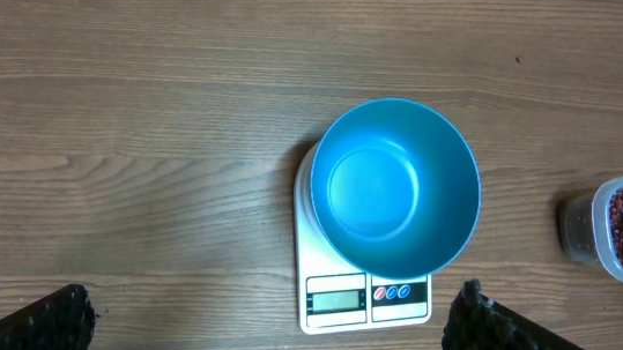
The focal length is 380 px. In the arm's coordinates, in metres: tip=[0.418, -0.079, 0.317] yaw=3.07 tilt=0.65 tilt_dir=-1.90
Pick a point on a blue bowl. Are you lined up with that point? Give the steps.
Blue bowl: at (394, 171)
Where the gripper would land, going straight down: (217, 253)
Gap right in the picture ≈ 0.186 m
Gap up in the picture ≈ 0.091 m
Picture right, in the arm's axes = (cos(yaw), sin(yaw)) = (cos(3.07), sin(3.07)) = (-0.997, 0.072)
Picture up, in the arm's axes = (-sin(yaw), cos(yaw)) = (-0.072, -0.997)
Move = gap right * picture right + gap up * picture up = 0.186 * (-0.997, 0.072) + 0.091 * (-0.072, -0.997) = (-0.192, -0.077) m
Goal = tip + move = (0.418, -0.079) + (-0.192, -0.077) = (0.226, -0.156) m
Length of the move = sqrt((-0.192)^2 + (-0.077)^2) = 0.207 m
Lined up (within 0.02 m)? 0.207 >= 0.02, so no
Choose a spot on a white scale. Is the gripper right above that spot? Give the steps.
White scale: at (350, 300)
Where the gripper would land, going straight down: (217, 253)
Gap right in the picture ≈ 0.143 m
Gap up in the picture ≈ -0.049 m
Picture right, in the arm's axes = (cos(yaw), sin(yaw)) = (cos(3.07), sin(3.07)) = (-0.997, 0.072)
Picture up, in the arm's axes = (-sin(yaw), cos(yaw)) = (-0.072, -0.997)
Move = gap right * picture right + gap up * picture up = 0.143 * (-0.997, 0.072) + (-0.049) * (-0.072, -0.997) = (-0.139, 0.059) m
Goal = tip + move = (0.418, -0.079) + (-0.139, 0.059) = (0.279, -0.020) m
Length of the move = sqrt((-0.139)^2 + 0.059^2) = 0.151 m
Lined up (within 0.02 m)? 0.151 >= 0.02, so no
